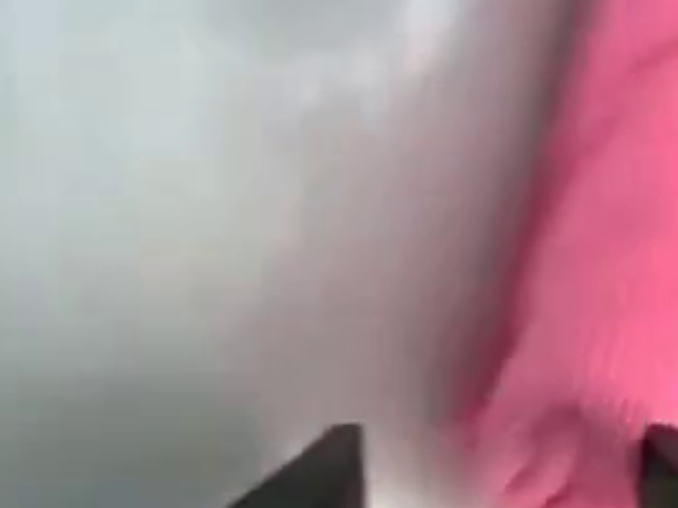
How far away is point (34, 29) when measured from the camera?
9.4 cm

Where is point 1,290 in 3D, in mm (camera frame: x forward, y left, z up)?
(90, 35, -4)

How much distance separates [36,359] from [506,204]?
9.1cm

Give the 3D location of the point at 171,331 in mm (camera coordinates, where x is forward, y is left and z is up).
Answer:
(103, 20, -10)

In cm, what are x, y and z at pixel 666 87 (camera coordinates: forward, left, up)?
(15.4, -6.2, 3.2)

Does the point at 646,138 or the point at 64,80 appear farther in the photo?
the point at 646,138

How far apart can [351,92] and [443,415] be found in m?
0.06

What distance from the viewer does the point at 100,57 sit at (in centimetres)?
9.9

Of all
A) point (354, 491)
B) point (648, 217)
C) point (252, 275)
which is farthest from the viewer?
point (648, 217)

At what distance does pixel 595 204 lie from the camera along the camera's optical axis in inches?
5.83

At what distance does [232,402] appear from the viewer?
0.356ft

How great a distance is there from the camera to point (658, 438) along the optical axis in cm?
9.6

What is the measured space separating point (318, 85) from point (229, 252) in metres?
0.03

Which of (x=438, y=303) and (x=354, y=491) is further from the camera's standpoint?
(x=438, y=303)

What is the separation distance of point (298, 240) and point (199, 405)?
0.089 feet

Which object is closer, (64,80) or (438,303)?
(64,80)

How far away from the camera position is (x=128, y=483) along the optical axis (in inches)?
3.87

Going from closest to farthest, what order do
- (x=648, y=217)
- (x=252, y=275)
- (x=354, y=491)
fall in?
(x=354, y=491), (x=252, y=275), (x=648, y=217)

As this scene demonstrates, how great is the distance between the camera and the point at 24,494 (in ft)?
0.30

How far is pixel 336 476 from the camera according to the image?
8.5 centimetres

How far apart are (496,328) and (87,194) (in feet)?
0.27

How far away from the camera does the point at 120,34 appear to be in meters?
0.10
